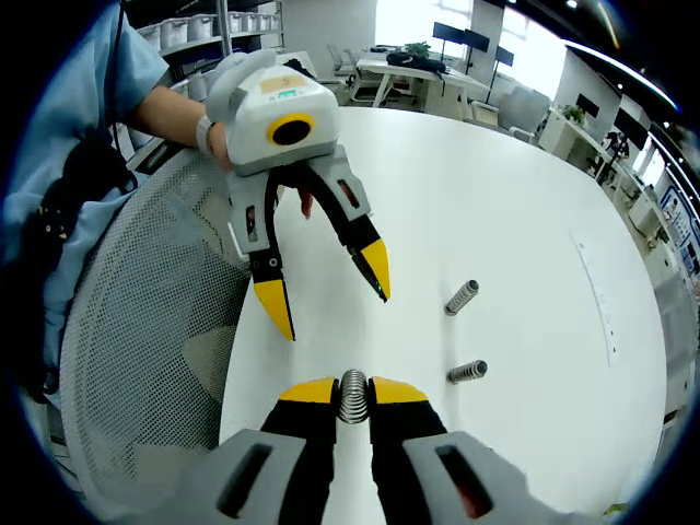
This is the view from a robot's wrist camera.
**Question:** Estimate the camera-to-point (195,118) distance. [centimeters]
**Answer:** roughly 15.9 cm

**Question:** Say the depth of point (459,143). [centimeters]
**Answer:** roughly 47.2 cm

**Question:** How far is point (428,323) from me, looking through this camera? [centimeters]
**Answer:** roughly 23.9 cm

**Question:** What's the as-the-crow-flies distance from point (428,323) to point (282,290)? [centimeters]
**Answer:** roughly 15.9 cm

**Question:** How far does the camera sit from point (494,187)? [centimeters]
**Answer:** roughly 37.9 cm

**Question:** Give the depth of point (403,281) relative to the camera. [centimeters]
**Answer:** roughly 26.6 cm

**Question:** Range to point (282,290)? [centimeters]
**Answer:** roughly 16.2 cm

